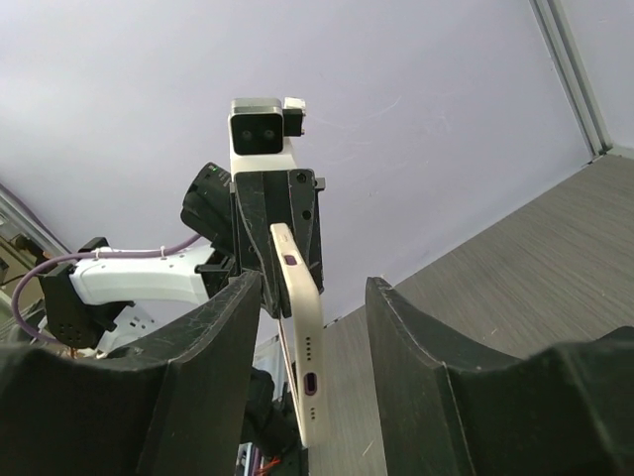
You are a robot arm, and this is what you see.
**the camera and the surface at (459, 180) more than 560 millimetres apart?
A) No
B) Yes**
B

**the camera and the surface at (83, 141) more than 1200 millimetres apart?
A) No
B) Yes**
A

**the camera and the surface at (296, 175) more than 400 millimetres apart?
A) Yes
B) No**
B

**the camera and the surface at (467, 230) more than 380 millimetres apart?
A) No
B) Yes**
B

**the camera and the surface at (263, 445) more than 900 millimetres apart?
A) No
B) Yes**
A

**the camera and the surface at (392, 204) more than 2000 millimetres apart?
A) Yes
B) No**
B

